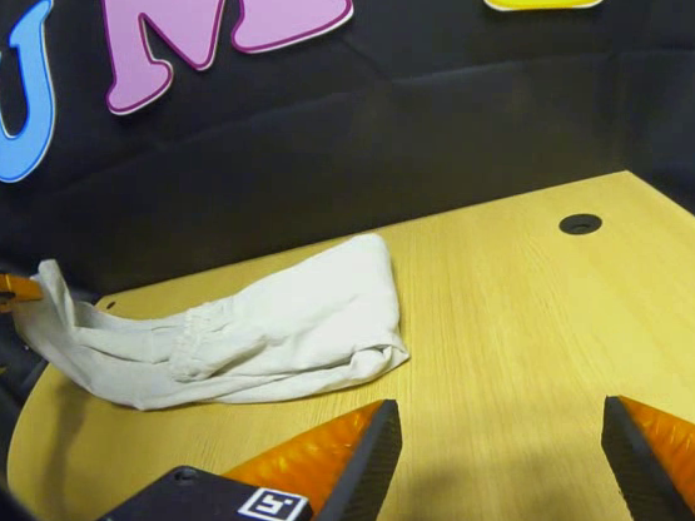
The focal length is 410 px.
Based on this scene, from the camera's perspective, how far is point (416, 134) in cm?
49.8

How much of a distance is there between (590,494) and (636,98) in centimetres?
56.5

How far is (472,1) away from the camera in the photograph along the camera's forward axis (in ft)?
1.190

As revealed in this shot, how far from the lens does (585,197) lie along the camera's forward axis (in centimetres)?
48.4

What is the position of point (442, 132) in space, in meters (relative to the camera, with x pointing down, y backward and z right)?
(-0.192, -0.493, 0.118)

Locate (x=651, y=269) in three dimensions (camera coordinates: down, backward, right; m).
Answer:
(0.015, -0.306, 0.289)

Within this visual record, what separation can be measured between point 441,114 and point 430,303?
0.892 feet

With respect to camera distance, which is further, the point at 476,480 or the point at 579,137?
the point at 579,137

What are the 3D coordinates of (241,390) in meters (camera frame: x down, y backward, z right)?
(0.145, -0.383, -0.117)

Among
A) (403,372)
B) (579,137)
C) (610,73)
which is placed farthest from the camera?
(579,137)

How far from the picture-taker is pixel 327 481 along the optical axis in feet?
0.328

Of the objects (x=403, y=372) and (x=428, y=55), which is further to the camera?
(x=428, y=55)

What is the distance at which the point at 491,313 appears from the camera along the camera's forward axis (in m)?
0.358

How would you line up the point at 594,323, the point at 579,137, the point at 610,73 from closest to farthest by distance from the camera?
the point at 594,323 < the point at 610,73 < the point at 579,137

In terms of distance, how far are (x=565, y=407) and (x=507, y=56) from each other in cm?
44.4

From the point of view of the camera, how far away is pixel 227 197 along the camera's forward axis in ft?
1.946

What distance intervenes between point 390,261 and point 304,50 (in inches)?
12.15

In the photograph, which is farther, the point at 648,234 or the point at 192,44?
the point at 192,44

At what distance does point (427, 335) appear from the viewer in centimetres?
36.8

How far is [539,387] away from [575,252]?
0.207 m

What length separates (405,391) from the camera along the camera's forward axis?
0.316 m

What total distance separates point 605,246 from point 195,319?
0.509 metres

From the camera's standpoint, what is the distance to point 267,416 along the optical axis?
0.351 m
